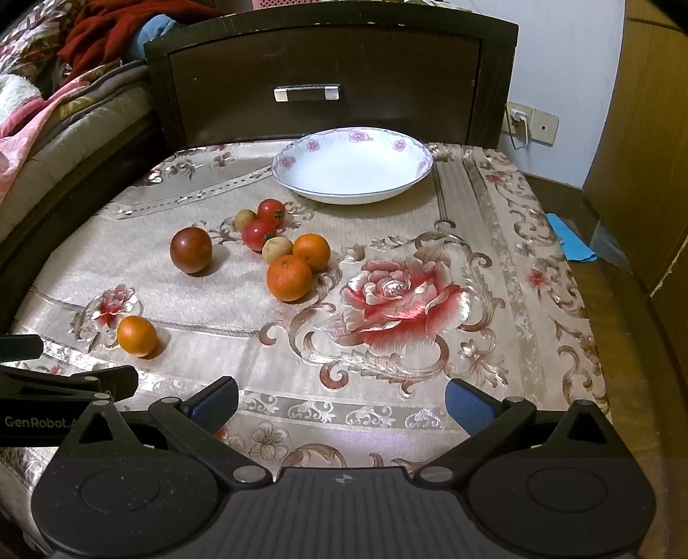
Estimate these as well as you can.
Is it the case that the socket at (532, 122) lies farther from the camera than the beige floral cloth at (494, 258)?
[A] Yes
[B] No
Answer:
A
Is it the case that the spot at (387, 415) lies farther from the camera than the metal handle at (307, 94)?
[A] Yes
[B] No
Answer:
B
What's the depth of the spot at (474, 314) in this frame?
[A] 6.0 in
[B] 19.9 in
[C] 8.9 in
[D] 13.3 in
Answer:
C
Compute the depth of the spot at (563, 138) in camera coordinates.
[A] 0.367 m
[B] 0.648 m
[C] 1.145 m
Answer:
B
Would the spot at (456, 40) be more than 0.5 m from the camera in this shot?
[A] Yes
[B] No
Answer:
B
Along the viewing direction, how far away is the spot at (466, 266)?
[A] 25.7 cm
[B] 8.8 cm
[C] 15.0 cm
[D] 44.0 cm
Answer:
A
